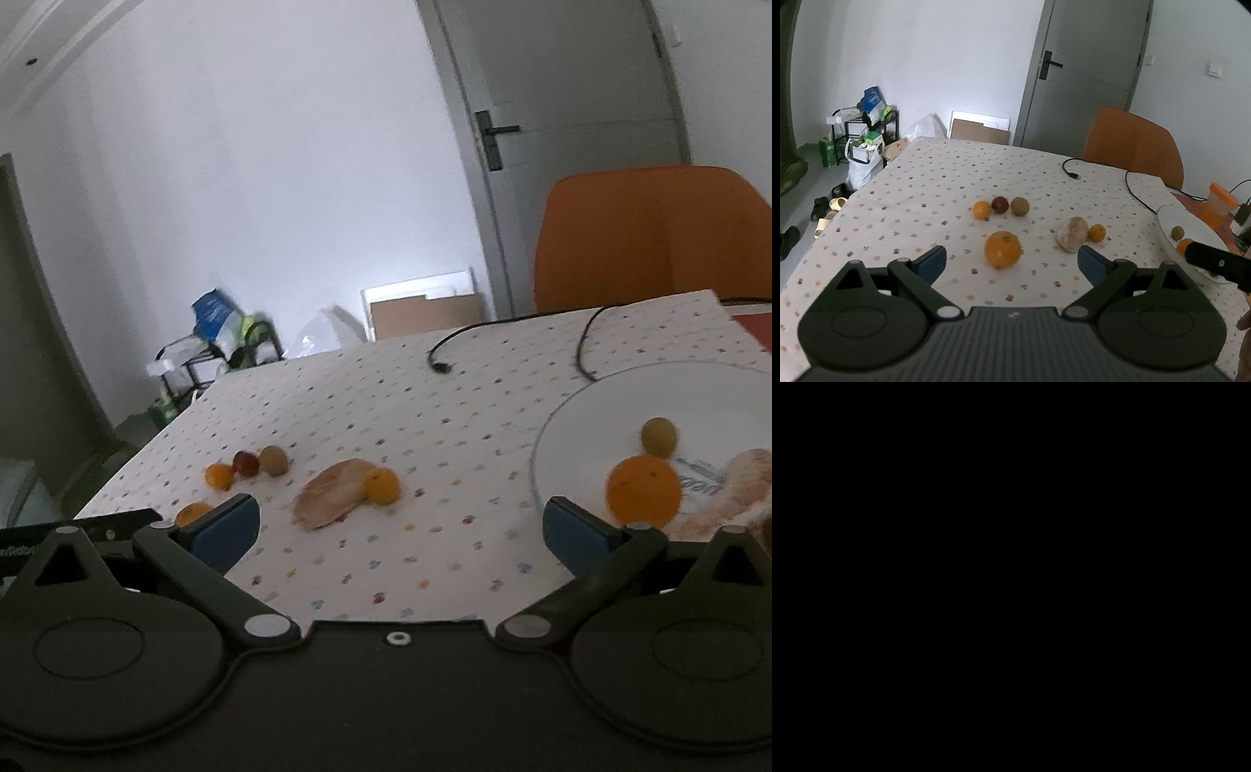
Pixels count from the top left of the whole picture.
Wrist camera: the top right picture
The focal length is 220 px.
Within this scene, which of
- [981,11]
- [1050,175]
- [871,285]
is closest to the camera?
[871,285]

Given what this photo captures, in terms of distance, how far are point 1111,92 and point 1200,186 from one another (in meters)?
1.08

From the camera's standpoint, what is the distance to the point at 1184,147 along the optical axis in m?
0.98

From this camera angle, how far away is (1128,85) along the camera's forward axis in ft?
4.90

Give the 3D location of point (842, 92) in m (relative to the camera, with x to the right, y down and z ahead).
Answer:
(-1.608, -0.977, 1.416)

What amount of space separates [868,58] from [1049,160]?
1910mm

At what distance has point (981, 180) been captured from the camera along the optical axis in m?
0.38

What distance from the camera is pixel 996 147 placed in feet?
1.71

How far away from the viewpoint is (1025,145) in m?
1.79

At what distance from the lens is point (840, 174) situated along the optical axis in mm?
1475

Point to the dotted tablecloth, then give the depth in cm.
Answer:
(912, 206), 28.5 cm

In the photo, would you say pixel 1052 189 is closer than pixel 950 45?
Yes

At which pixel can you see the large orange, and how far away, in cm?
[1002,248], 21.9 cm

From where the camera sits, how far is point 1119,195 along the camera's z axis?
43.8 centimetres

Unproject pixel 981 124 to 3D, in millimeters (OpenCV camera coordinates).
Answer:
(-255, -561, 1629)

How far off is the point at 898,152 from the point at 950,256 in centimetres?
159.5

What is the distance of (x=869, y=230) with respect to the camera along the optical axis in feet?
0.74

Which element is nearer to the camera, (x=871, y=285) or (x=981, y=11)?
(x=871, y=285)

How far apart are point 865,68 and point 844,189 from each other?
1069 mm
